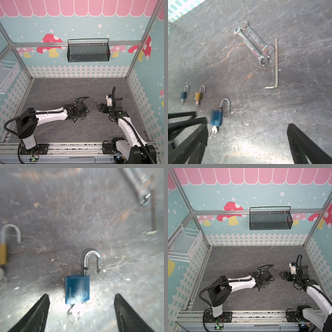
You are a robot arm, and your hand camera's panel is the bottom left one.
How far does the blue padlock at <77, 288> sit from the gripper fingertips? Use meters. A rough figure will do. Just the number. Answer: 0.04
